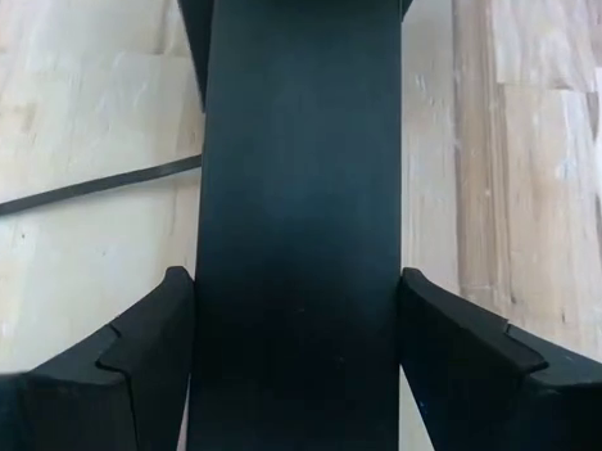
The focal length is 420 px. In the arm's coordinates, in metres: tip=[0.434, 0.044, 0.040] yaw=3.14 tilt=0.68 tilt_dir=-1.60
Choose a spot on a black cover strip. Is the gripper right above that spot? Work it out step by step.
Black cover strip: pixel (295, 374)
Spot straight below the gripper: (303, 292)
Gap right in the image ≈ -0.004 m
Gap up in the image ≈ -0.020 m
Image right, in the arm's axes = (cos(yaw), sin(yaw)) = (cos(3.14), sin(3.14)) = (-1.000, 0.002)
Image up, in the arm's axes = (-sin(yaw), cos(yaw)) = (-0.002, -1.000)
Move = gap right × image right + gap up × image up = -0.004 × (-1.000, 0.002) + (-0.020) × (-0.002, -1.000) = (0.004, 0.020) m
New position = tip + move = (0.434, 0.044) + (0.004, 0.020) = (0.438, 0.064) m
Distance to move = √(0.004² + 0.020²) = 0.02040 m
Lined up (within 0.02 m)? 0.02040 ≥ 0.02, so no
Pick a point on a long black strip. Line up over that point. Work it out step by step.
Long black strip: pixel (136, 176)
Spot straight below the gripper: (303, 292)
Gap right in the image ≈ -0.059 m
Gap up in the image ≈ 0.050 m
Image right, in the arm's axes = (cos(yaw), sin(yaw)) = (cos(3.14), sin(3.14)) = (-1.000, 0.002)
Image up, in the arm's axes = (-sin(yaw), cos(yaw)) = (-0.002, -1.000)
Move = gap right × image right + gap up × image up = -0.059 × (-1.000, 0.002) + 0.050 × (-0.002, -1.000) = (0.059, -0.050) m
New position = tip + move = (0.434, 0.044) + (0.059, -0.050) = (0.493, -0.006) m
Distance to move = √(0.059² + (-0.050)²) = 0.077 m
Lined up to begin with (within 0.02 m)? 0.077 ≥ 0.02, so no
